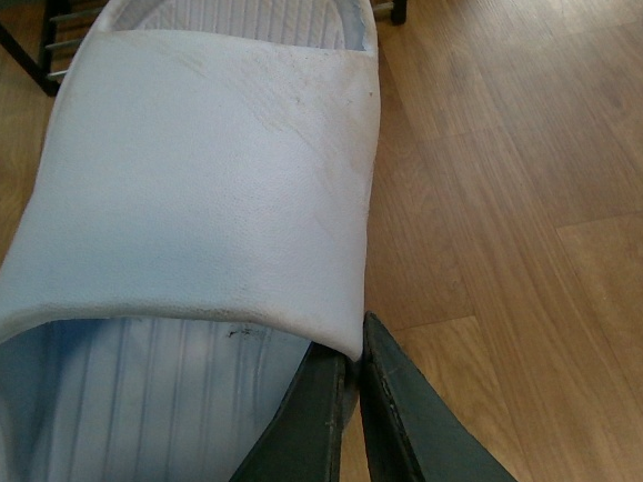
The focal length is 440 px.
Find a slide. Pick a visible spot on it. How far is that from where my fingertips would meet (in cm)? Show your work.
Where the fingertips would meet: at (350, 326), depth: about 10.0 cm
Slide: at (206, 166), depth: about 8.4 cm
Ahead = object depth - fingertip depth = 8.4 - 10.0 = -1.6 cm
Right of the fingertips: about -2.9 cm
Down from the fingertips: about -3.4 cm
Distance = sqrt(ahead^2 + right^2 + down^2) = sqrt((-1.6)^2 + (-2.9)^2 + (-3.4)^2) = 4.7 cm
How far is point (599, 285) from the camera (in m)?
0.487
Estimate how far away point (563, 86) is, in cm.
60.5
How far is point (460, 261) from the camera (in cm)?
51.3
